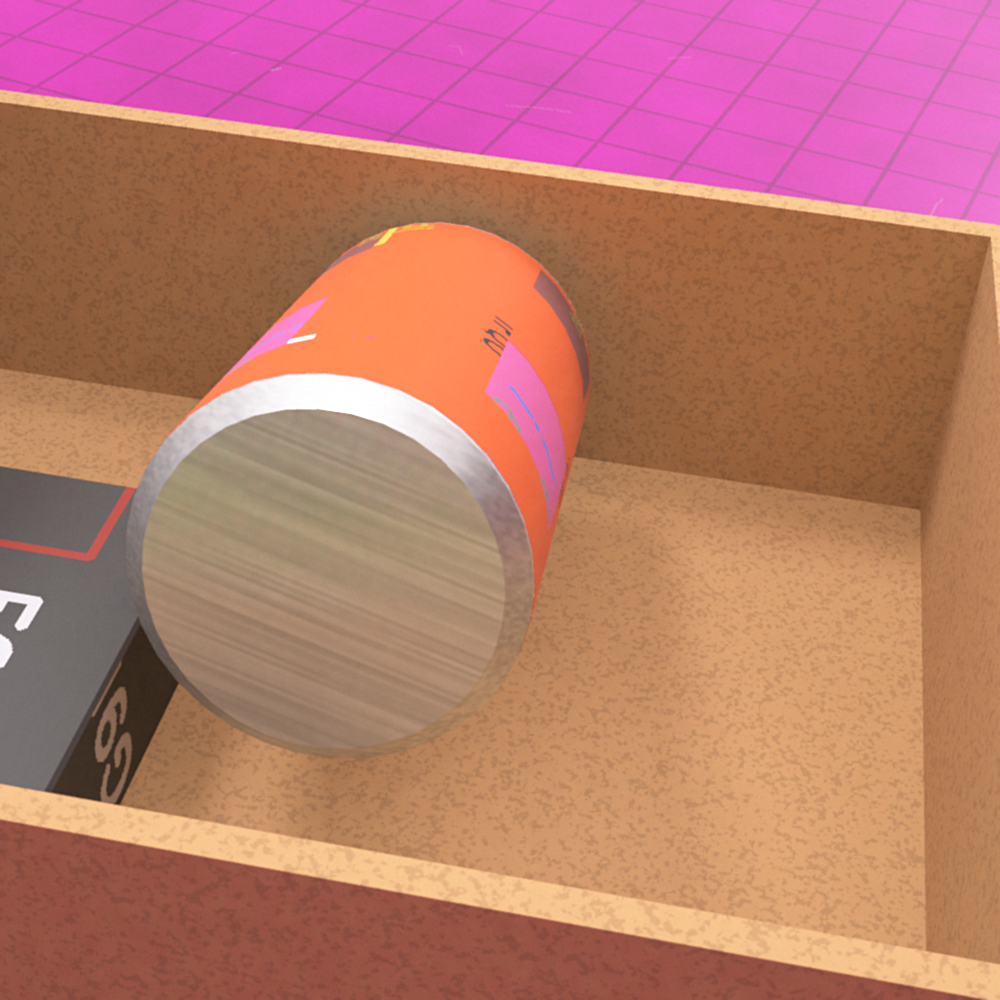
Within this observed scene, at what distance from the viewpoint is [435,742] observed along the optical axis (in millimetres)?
339

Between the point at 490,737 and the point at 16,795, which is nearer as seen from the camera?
the point at 16,795

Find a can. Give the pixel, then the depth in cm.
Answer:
(368, 498), 26.8 cm

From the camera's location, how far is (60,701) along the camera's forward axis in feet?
0.978

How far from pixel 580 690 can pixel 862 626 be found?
0.065 metres

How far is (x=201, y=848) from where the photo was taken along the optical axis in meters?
0.222

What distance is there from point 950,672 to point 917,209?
0.240m

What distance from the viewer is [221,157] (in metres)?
0.384

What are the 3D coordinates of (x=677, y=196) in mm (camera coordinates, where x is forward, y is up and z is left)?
(369, 64, -37)

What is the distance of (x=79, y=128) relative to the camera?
1.265 feet

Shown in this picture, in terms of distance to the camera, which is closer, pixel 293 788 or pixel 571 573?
pixel 293 788

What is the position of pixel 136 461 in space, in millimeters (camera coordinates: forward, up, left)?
(404, 9, 84)

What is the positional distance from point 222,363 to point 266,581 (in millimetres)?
152

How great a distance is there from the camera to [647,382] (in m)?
0.399

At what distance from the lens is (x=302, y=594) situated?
27.5 cm

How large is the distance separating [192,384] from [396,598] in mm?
166

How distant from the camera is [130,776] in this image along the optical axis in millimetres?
324

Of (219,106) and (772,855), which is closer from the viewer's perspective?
(772,855)
